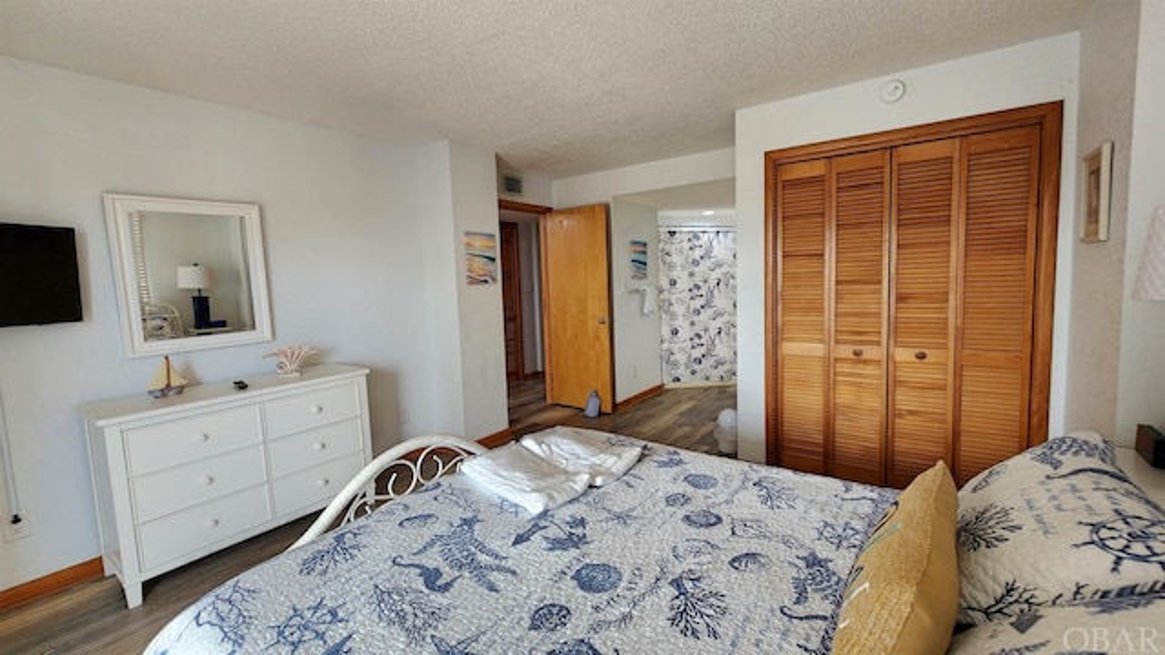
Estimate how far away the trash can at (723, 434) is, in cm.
359.2
